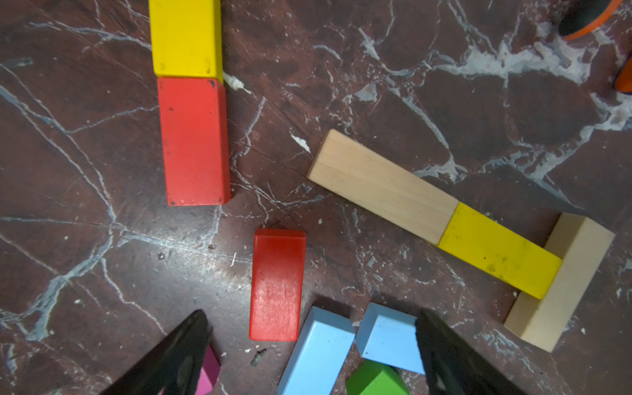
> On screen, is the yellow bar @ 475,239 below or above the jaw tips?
above
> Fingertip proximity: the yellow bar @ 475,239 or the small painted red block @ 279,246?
the small painted red block
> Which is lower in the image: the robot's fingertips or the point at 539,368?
the point at 539,368
